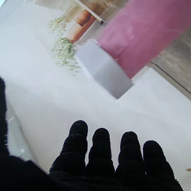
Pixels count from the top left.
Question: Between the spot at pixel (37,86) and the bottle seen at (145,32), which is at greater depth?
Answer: The spot at pixel (37,86).

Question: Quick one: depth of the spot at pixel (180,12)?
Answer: 149 mm.

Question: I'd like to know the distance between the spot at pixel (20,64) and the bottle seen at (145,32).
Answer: 830 mm.

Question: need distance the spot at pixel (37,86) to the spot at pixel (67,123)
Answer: 271 mm.

